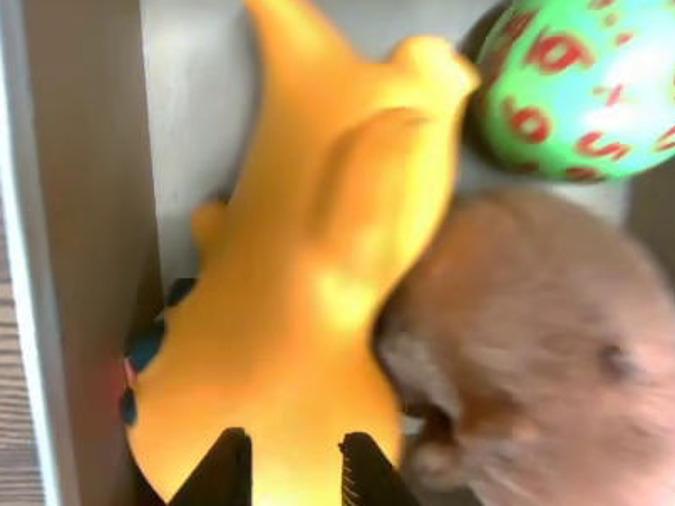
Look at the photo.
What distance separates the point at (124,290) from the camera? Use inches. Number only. 6.6
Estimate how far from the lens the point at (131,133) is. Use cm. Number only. 17.6
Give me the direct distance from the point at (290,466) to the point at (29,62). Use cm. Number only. 10.9
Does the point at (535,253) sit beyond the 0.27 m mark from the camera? no
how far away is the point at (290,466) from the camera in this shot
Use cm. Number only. 13.5
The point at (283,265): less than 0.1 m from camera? no
